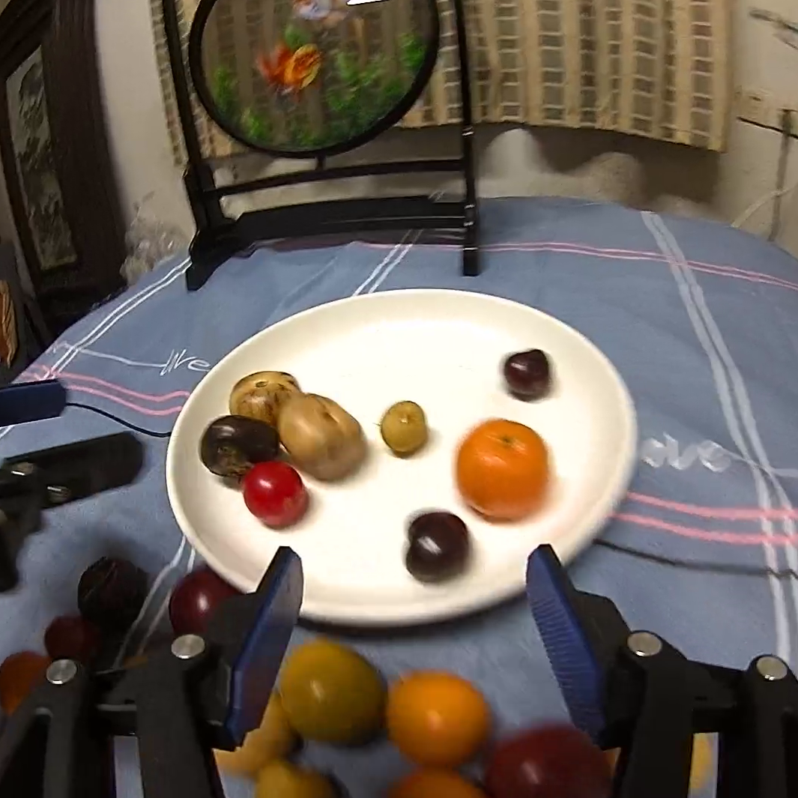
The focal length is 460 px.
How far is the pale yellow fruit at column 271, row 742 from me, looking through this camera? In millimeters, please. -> 136 mm.
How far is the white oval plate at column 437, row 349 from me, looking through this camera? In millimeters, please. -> 319 mm.
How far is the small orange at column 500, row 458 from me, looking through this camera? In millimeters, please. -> 197 mm.
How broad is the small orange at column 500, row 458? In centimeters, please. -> 4.2 cm.
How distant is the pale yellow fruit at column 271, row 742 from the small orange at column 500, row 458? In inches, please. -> 5.9 in.
